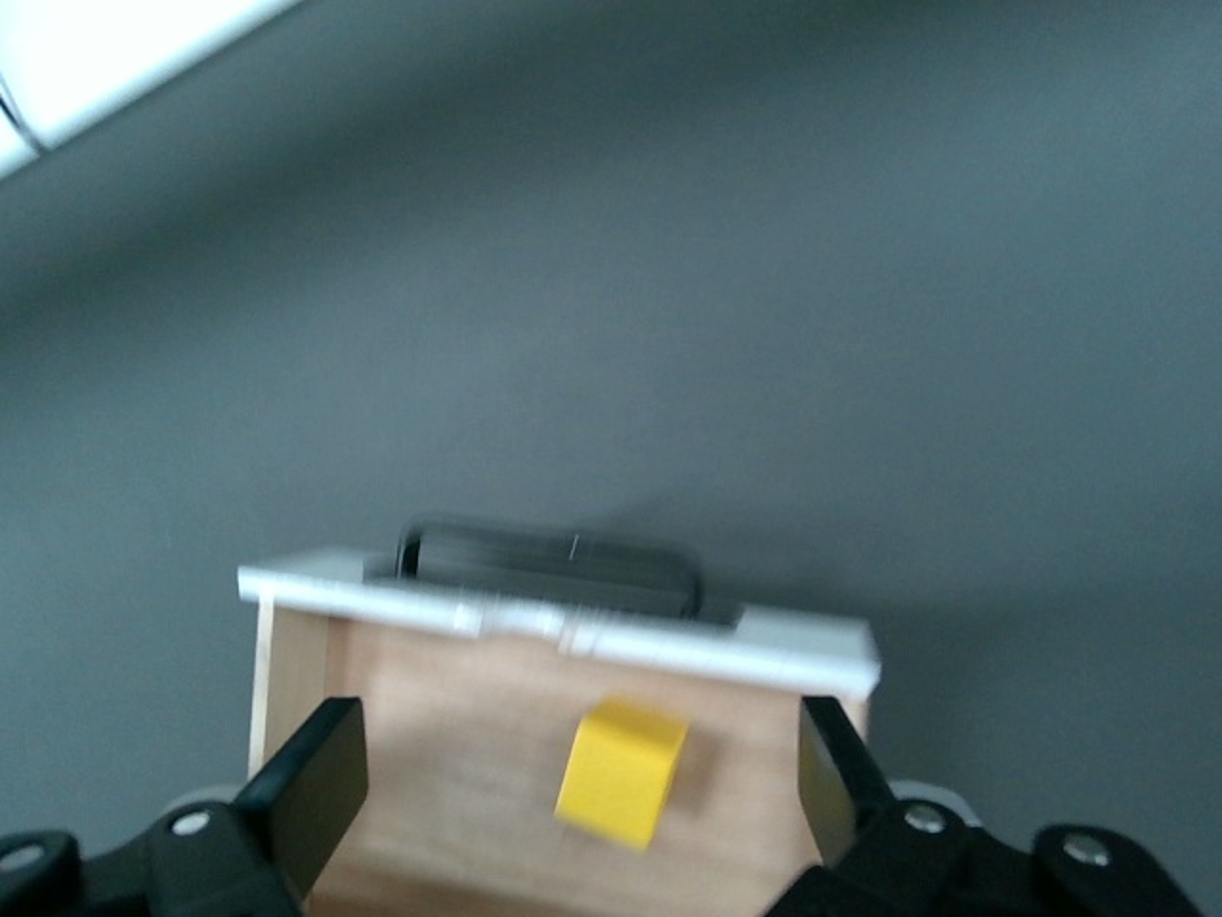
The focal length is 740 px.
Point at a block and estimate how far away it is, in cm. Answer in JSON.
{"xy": [621, 770], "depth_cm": 37.3}
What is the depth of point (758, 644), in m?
0.34
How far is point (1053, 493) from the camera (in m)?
0.45
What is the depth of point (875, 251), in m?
0.46
